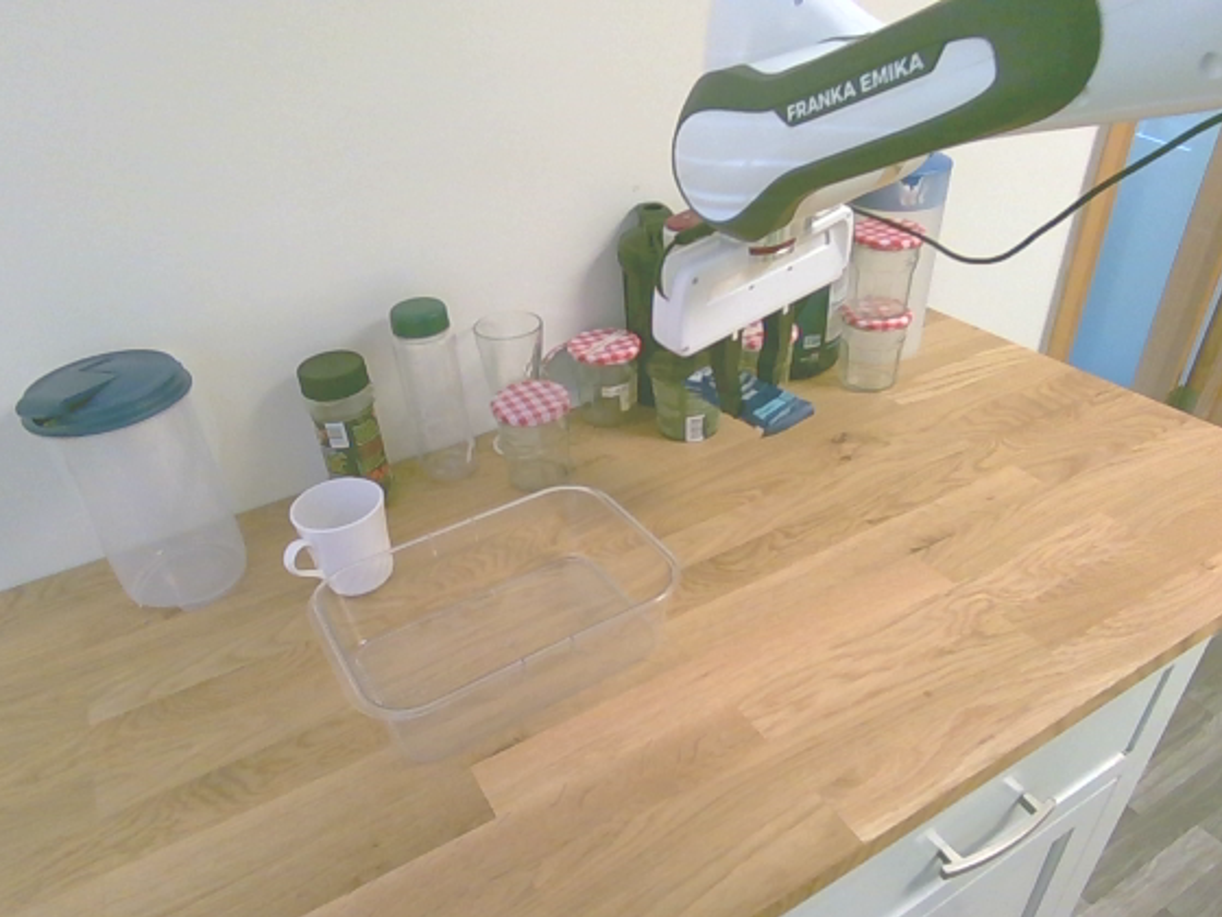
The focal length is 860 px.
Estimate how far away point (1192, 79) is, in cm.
35.1
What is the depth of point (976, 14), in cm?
36.8
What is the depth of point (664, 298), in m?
0.662
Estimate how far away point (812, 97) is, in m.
0.441
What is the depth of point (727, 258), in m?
0.658
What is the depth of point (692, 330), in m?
0.675
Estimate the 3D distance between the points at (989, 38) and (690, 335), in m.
0.328
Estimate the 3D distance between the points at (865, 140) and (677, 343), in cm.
25.9
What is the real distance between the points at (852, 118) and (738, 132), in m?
0.073
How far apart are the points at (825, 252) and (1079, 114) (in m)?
0.349
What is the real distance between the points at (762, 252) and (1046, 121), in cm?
29.5
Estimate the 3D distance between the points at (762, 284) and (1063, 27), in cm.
35.2
